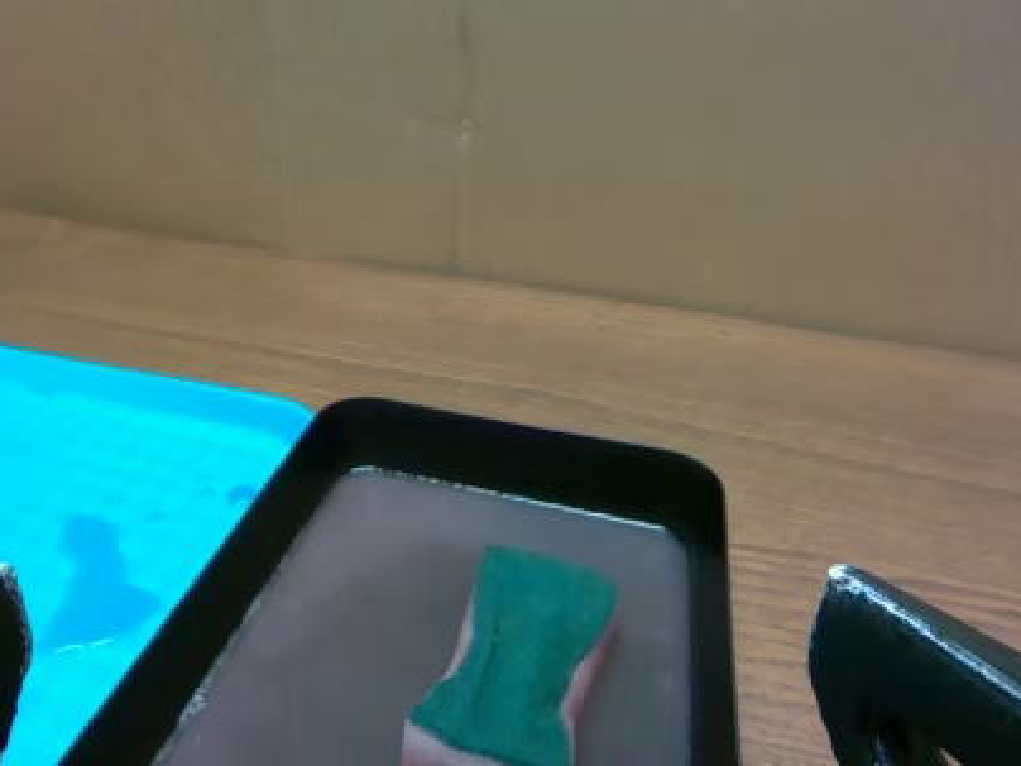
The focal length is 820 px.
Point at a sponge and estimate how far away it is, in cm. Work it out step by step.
Pixel: (499, 714)
Opposite edges: (454, 654), (587, 695)
Span in the image = sqrt((587 - 454)^2 + (695 - 654)^2) = 139 px
Physical span ≈ 4.7 cm
Distance from the camera = focal length * physical span / span in the image = 820 * 4.7 / 139 = 27.7 cm
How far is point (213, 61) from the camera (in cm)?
64.7
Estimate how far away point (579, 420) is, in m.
0.472
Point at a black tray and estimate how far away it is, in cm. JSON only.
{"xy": [643, 486], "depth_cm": 37.7}
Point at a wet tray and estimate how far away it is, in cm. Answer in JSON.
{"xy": [284, 673], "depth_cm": 30.4}
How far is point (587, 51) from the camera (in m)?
0.554
